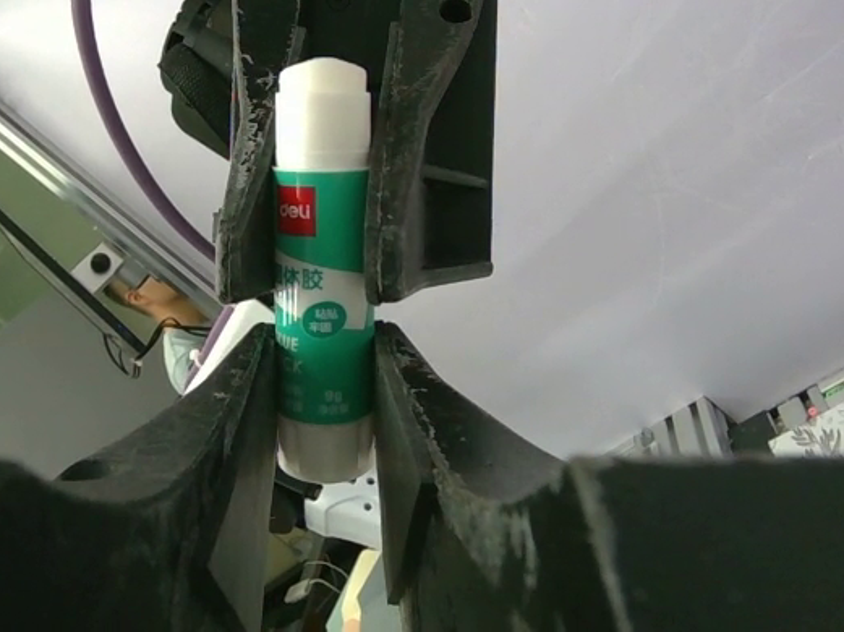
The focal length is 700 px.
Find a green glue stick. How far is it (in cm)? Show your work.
Location: (324, 315)
Edge pixels: (324, 59), (324, 482)
Apparent size = 482 - 59 = 423 px
True size ~ 7.9 cm
Distance = focal length * true size / apparent size = 700 * 7.9 / 423 = 13.1 cm
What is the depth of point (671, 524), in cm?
3.2
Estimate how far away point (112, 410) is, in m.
2.398
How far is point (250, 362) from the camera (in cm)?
11.7
